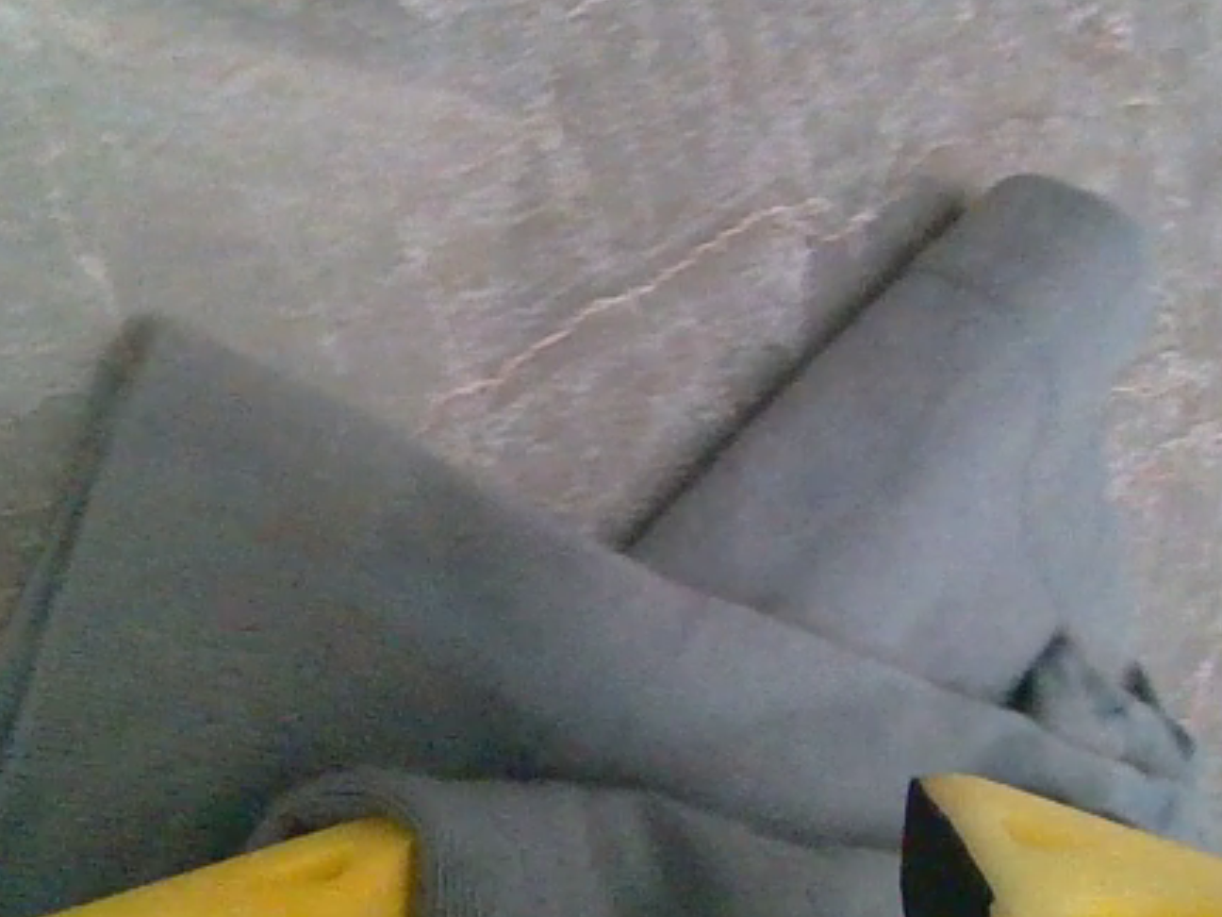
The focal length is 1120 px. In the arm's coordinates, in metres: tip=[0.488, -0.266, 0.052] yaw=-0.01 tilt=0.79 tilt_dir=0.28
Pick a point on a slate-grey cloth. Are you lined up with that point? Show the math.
Slate-grey cloth: pixel (289, 626)
Going straight down, the gripper lands at: (551, 763)
Gap right in the picture ~ -0.019 m
Gap up in the picture ~ 0.017 m
Picture right, in the arm's axes = (cos(yaw), sin(yaw)) = (cos(-0.01), sin(-0.01)) = (1.000, -0.010)
Picture up, in the arm's axes = (-sin(yaw), cos(yaw)) = (0.010, 1.000)
Move = gap right * picture right + gap up * picture up = -0.019 * (1.000, -0.010) + 0.017 * (0.010, 1.000) = (-0.019, 0.017) m
Goal = tip + move = (0.488, -0.266) + (-0.019, 0.017) = (0.469, -0.249) m
Length of the move = sqrt((-0.019)**2 + 0.017**2) = 0.025 m
Lined up (within 0.02 m)? 0.025 >= 0.02, so no
